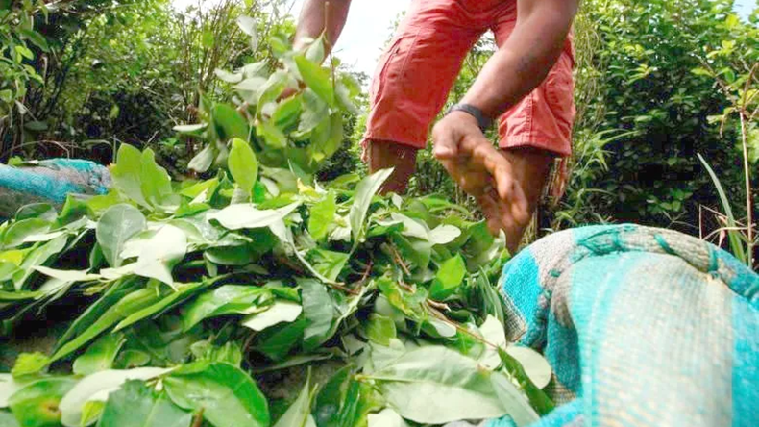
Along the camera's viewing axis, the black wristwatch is 1.27 meters out.
